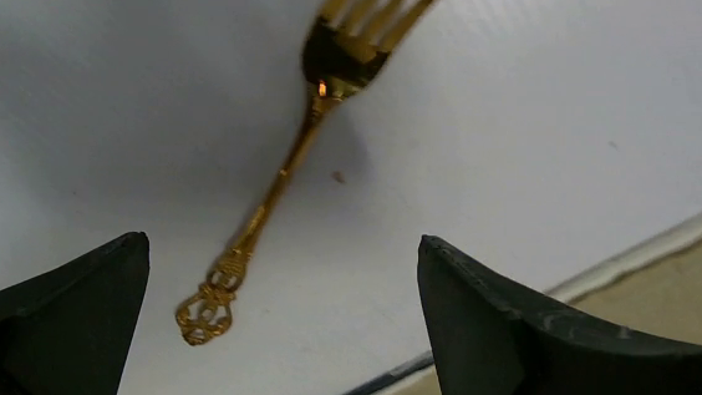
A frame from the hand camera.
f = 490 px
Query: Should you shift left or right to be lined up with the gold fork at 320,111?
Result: Should be right.
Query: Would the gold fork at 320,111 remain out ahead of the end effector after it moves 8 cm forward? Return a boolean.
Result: False
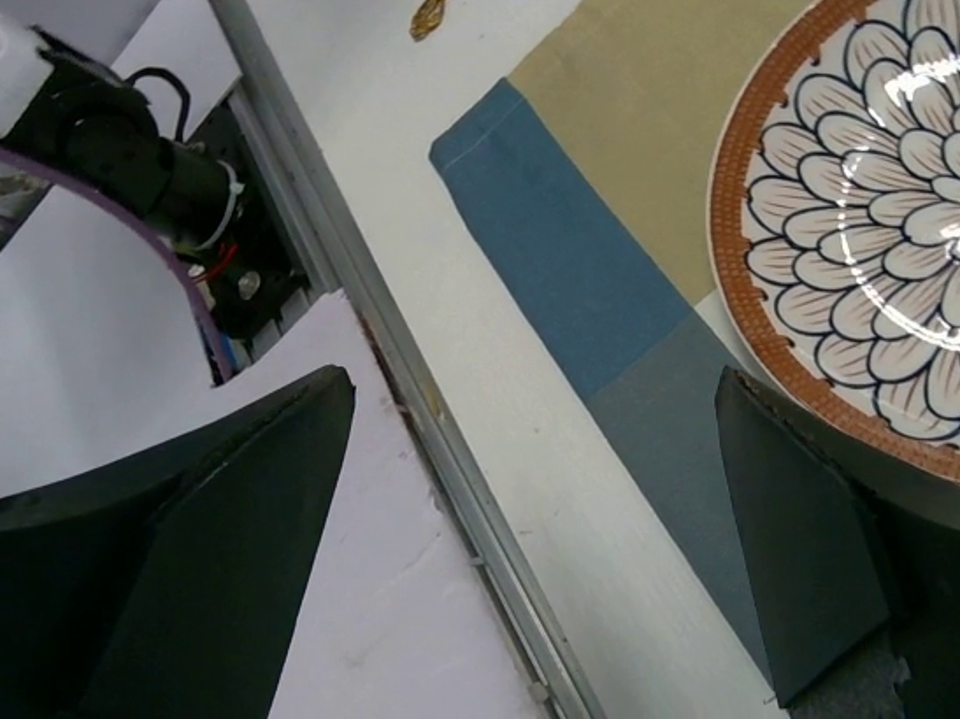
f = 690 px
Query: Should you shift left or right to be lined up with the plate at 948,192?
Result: Should be right.
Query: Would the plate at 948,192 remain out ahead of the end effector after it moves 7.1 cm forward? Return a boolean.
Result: True
